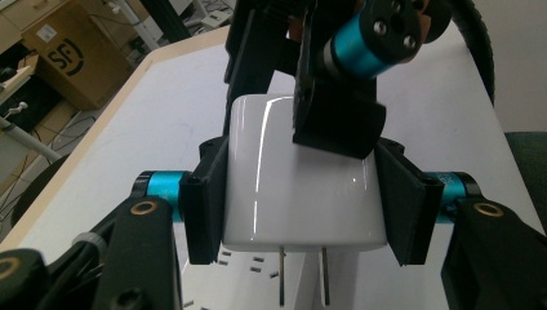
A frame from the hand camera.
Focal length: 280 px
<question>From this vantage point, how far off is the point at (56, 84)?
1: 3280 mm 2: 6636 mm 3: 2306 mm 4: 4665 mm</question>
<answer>3</answer>
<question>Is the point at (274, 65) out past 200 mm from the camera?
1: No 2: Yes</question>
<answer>1</answer>
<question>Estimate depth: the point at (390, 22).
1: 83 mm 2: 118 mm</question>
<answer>1</answer>
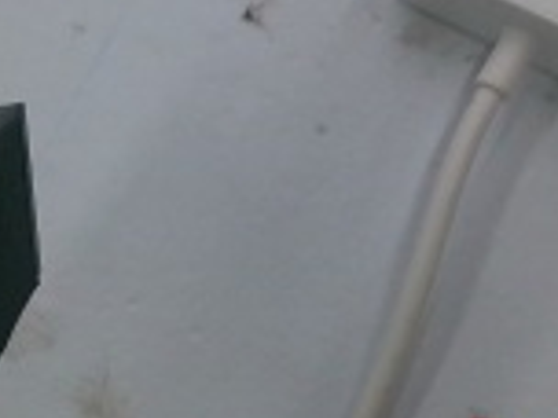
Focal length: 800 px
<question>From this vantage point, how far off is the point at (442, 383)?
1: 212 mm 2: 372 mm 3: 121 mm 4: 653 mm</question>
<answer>1</answer>
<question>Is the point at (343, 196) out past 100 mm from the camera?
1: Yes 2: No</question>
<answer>1</answer>
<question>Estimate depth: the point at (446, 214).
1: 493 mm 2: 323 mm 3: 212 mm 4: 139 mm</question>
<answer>3</answer>
